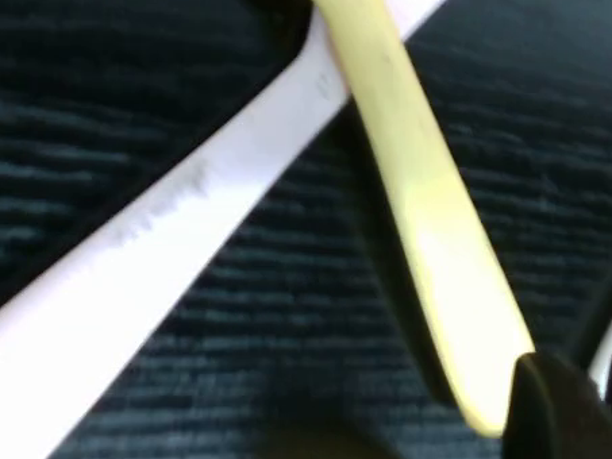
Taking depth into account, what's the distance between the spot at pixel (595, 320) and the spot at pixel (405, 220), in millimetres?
84mm
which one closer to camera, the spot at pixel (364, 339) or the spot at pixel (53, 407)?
the spot at pixel (53, 407)
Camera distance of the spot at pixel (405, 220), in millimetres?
185mm
